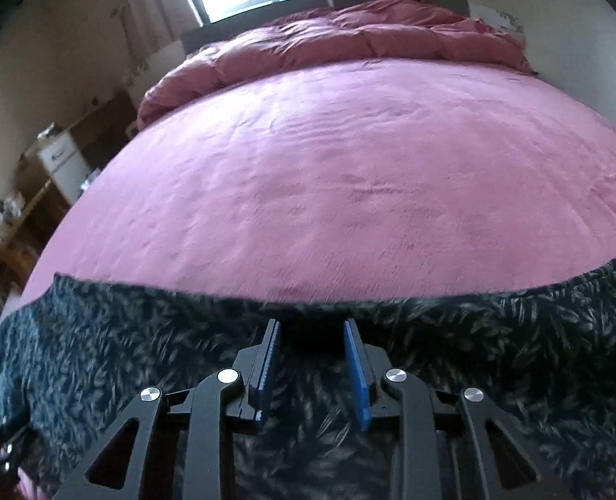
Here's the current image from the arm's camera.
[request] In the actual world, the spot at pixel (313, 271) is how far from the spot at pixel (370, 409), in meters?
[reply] About 0.096m.
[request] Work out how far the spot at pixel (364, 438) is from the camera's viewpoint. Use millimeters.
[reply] About 85mm.
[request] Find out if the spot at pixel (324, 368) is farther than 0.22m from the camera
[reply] No.
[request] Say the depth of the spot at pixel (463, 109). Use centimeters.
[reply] About 29.3cm.
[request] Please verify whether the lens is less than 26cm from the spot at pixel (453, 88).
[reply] No.
